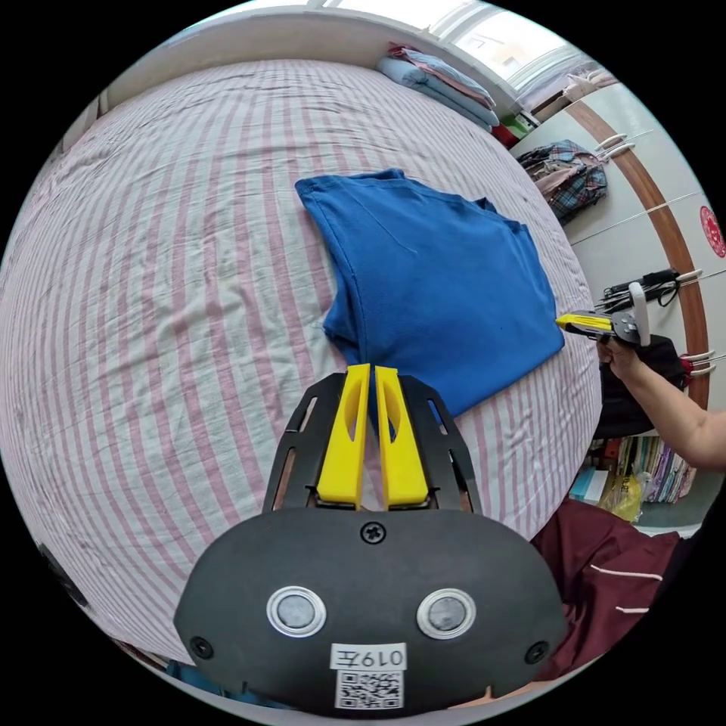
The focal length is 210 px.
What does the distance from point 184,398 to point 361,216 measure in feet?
0.947

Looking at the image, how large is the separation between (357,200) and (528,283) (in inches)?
15.34

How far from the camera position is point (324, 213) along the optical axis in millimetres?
216

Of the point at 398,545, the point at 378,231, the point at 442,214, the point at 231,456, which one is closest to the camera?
the point at 398,545

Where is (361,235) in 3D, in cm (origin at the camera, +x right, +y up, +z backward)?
(-0.6, 15.8, -22.4)

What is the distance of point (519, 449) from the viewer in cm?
29.3

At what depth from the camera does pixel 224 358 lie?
7.07 inches

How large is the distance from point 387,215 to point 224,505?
0.394 meters

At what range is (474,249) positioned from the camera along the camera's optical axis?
30.5cm

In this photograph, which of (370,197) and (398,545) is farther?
(370,197)

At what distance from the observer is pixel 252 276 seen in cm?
19.5

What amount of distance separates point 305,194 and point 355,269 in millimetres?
135

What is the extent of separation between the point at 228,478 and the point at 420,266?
326 mm

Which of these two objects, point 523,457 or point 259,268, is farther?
point 523,457

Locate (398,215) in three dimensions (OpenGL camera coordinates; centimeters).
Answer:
(4.6, 21.4, -25.1)

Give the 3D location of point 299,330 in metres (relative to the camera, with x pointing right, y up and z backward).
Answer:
(-0.069, 0.039, -0.208)

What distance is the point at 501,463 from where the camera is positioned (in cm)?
27.5

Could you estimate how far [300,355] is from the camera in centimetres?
20.7

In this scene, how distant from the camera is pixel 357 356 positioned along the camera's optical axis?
217mm

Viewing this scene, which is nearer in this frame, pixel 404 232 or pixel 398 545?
pixel 398 545

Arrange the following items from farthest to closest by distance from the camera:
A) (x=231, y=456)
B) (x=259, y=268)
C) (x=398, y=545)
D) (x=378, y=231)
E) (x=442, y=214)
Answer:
(x=442, y=214), (x=378, y=231), (x=259, y=268), (x=231, y=456), (x=398, y=545)

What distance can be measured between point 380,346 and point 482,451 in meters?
0.209

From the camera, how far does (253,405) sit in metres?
0.185
